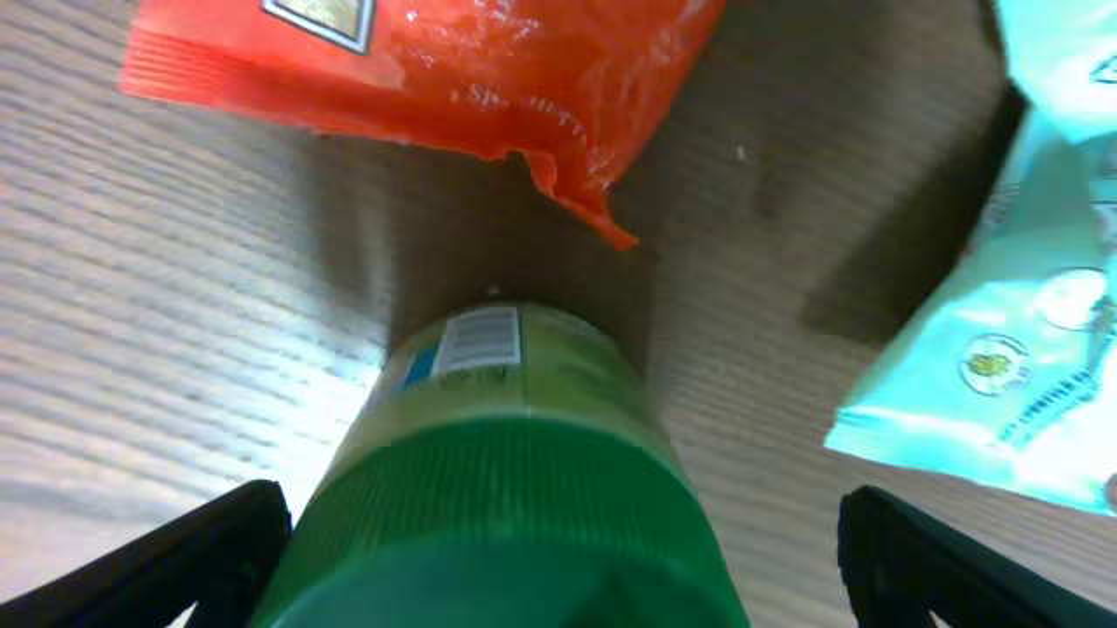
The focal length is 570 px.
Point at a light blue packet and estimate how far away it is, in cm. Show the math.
Pixel: (983, 400)
Edge pixels: (968, 479), (1052, 126)
Size in pixels = sqrt((1052 - 968)^2 + (479 - 126)^2) = 363 px
Actual size: about 7.9 cm
Distance from the camera = focal length * actual size / size in pixels = 570 * 7.9 / 363 = 12.4 cm
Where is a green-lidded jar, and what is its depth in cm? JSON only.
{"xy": [501, 515], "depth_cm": 6.1}
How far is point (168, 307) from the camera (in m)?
0.131
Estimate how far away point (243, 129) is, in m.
0.121
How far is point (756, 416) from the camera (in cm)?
15.3
